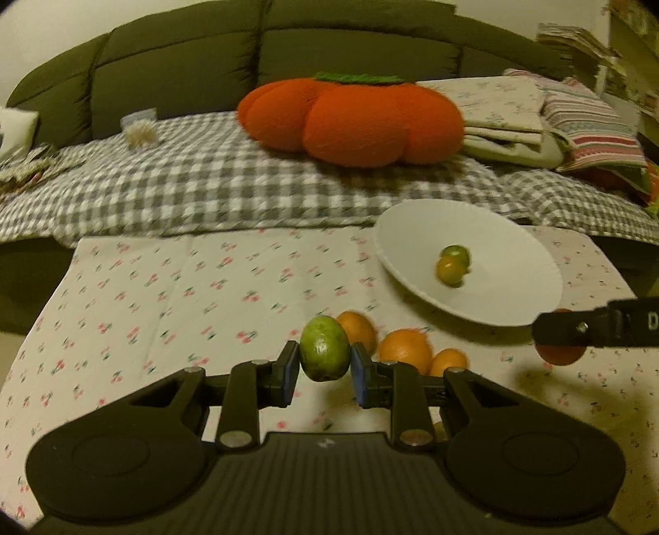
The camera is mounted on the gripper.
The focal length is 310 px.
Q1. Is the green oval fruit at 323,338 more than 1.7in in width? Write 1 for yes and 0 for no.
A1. 0

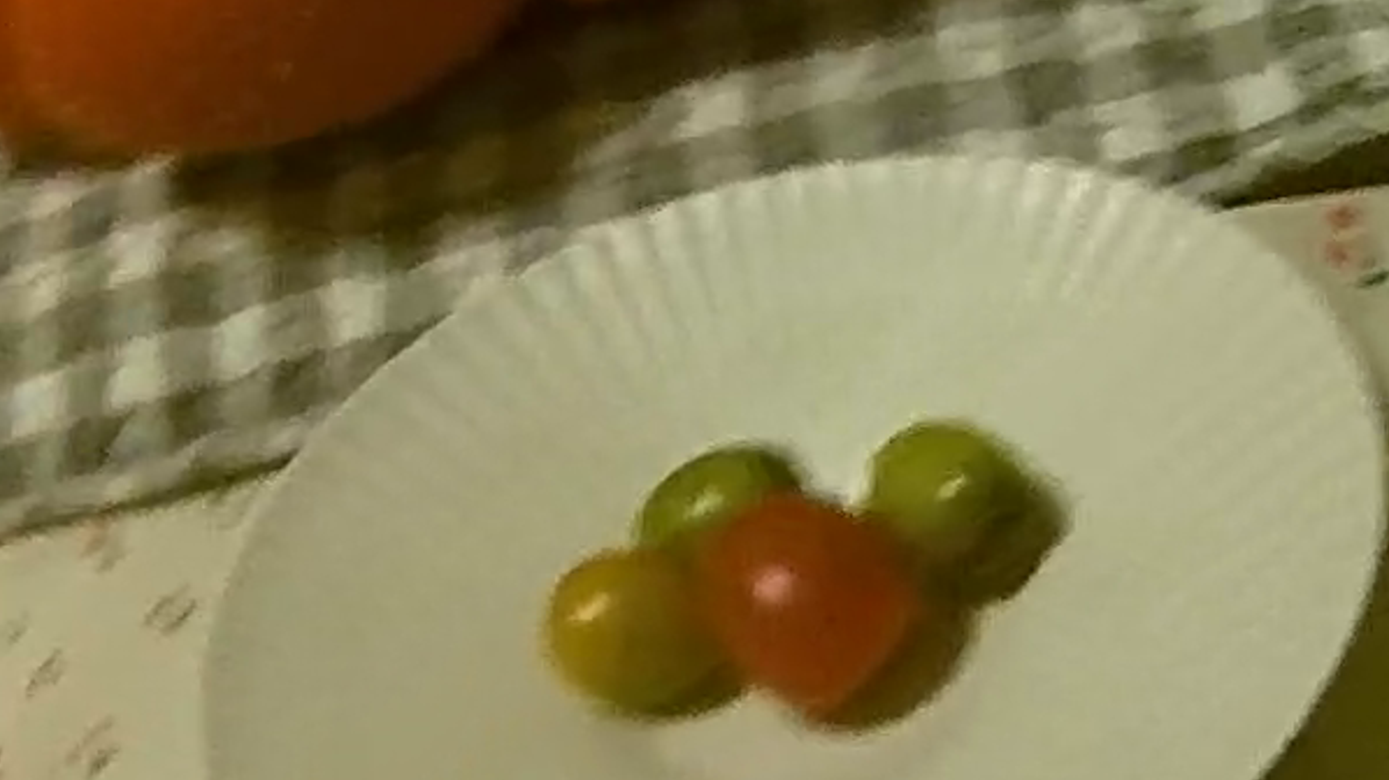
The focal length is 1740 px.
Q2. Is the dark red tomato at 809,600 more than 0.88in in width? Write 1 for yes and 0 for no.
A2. 1

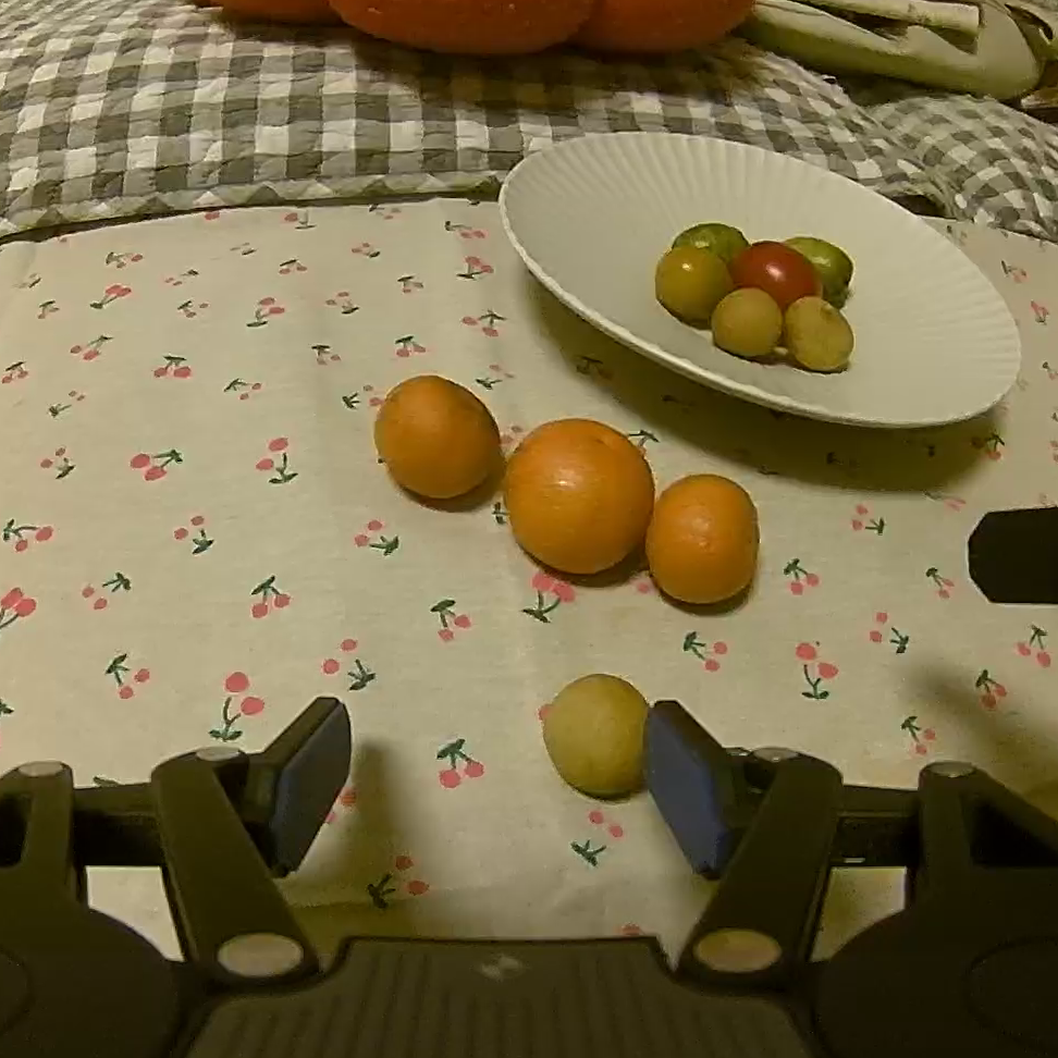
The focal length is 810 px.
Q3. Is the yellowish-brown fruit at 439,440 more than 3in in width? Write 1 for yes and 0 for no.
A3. 0

